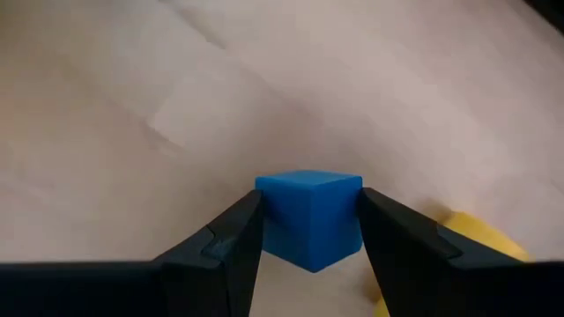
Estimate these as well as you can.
I'd like the distance from the camera to the small blue cube at (312, 225). No need to be exact. Reply in plain English.
Answer:
Estimated at 94 mm.
